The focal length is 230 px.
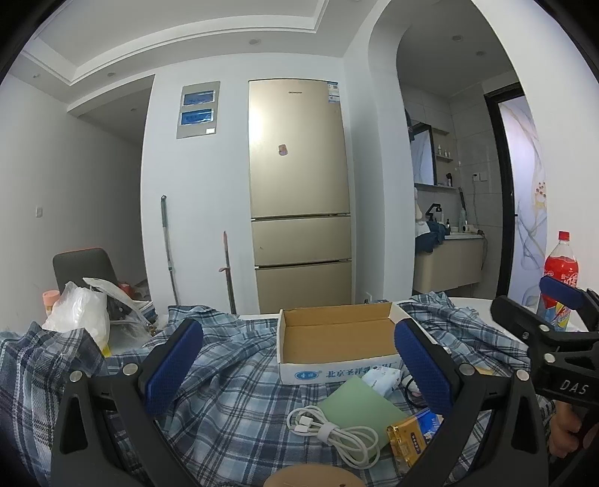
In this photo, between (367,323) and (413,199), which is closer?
(367,323)

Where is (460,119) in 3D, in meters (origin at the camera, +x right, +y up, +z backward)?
(1.660, 1.371, -1.635)

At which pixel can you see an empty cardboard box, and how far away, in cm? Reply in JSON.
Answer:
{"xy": [337, 337], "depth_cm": 40.9}

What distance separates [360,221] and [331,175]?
0.623 m

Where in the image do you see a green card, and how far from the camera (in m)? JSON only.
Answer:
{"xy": [359, 408], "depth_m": 0.204}

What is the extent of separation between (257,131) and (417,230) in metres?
1.182

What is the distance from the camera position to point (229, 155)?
1555 millimetres

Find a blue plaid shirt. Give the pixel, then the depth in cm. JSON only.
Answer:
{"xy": [232, 375], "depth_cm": 30.1}

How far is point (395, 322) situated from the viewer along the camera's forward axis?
439 millimetres

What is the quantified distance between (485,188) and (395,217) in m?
1.195

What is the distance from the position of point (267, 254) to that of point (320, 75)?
63.86 inches

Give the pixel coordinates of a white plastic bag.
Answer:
(79,315)

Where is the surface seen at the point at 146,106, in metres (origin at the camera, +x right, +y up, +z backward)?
(-1.845, 1.759, -1.893)

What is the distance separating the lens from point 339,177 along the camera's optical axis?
1182 millimetres

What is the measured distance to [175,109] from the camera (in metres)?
1.412

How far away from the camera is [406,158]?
130.2 cm

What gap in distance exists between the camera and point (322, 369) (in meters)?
0.278

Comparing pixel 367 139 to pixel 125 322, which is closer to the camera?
pixel 125 322

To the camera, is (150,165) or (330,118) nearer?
(330,118)

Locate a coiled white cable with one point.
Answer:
[333,435]

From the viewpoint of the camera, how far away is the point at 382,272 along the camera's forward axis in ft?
4.668

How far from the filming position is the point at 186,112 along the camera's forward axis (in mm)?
1434
